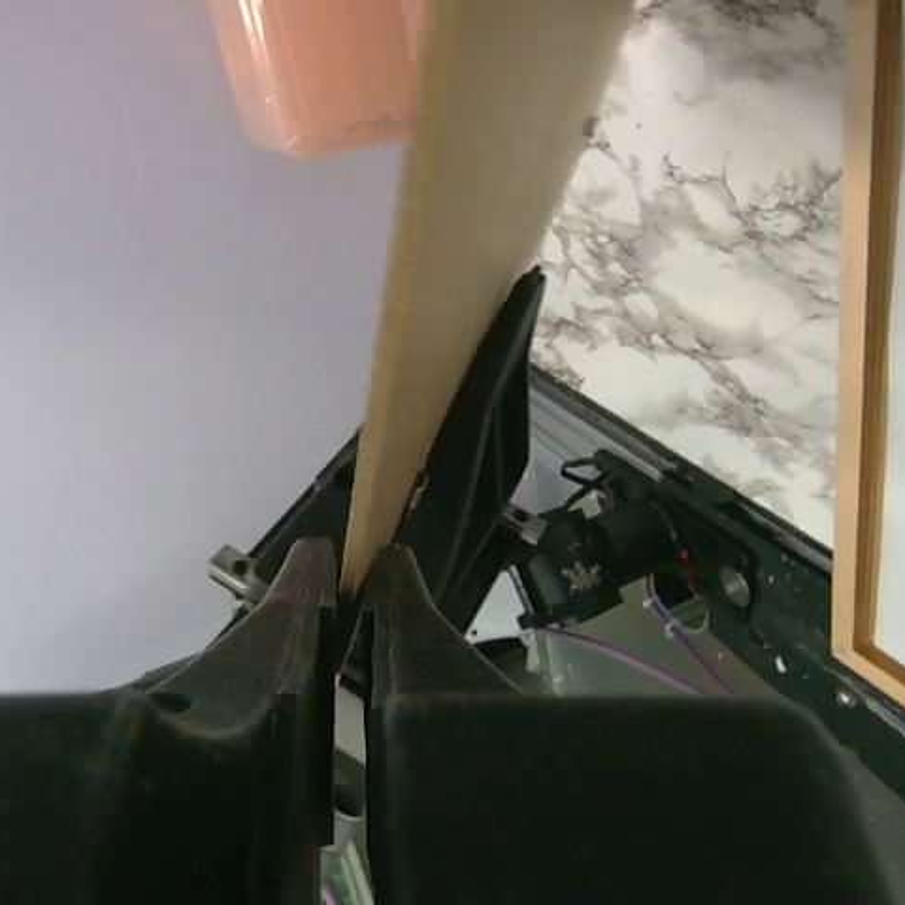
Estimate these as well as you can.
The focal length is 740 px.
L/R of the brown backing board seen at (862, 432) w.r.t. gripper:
right
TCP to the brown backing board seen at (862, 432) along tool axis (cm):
16.6
